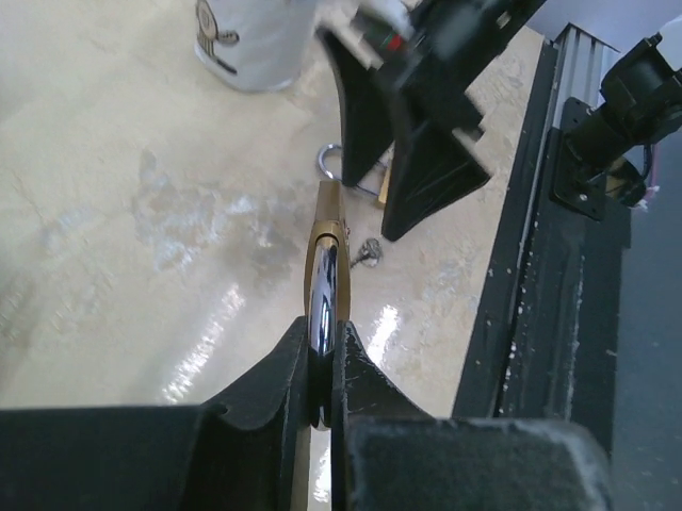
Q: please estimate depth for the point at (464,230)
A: 43.3 centimetres
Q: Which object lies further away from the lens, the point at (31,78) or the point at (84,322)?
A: The point at (31,78)
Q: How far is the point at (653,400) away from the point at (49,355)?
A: 52.1 centimetres
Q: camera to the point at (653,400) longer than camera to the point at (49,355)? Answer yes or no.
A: Yes
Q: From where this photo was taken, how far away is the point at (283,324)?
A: 33.6 centimetres
